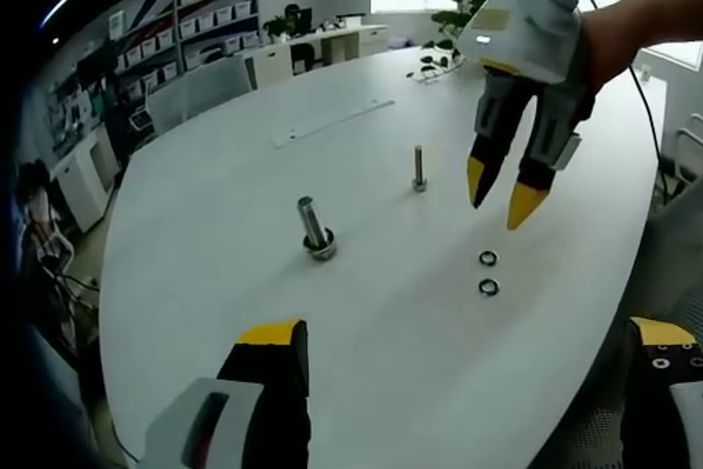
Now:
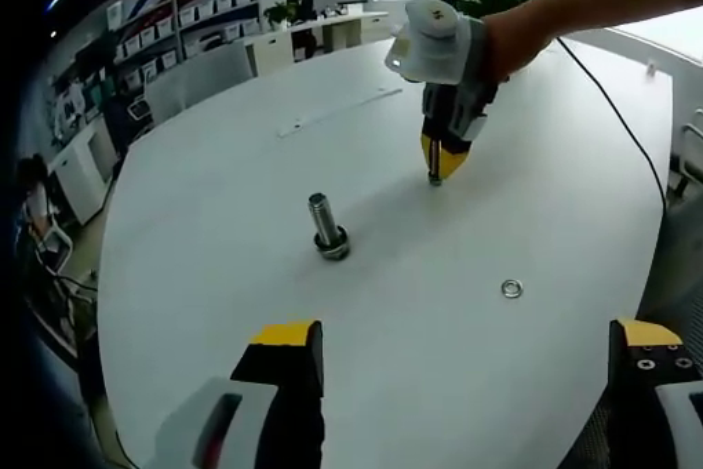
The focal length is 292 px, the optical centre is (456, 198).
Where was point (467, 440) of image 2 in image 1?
[444, 435]
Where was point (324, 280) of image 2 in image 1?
[312, 281]
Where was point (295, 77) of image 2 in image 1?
[294, 90]
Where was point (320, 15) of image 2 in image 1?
[319, 28]
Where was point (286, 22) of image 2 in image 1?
[285, 35]
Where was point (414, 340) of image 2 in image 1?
[395, 336]
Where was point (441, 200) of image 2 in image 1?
[427, 205]
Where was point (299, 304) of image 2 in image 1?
[287, 304]
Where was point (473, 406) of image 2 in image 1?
[451, 401]
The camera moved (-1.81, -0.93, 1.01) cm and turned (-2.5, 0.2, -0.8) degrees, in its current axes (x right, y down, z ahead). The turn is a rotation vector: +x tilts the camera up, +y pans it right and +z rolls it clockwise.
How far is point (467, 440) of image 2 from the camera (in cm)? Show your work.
In image 1: (444, 435)
Lens distortion: too large to triangulate
Estimated depth ≈ 14.6 cm
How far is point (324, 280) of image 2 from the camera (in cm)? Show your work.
In image 1: (312, 281)
Lens distortion: too large to triangulate
Estimated depth ≈ 24.0 cm
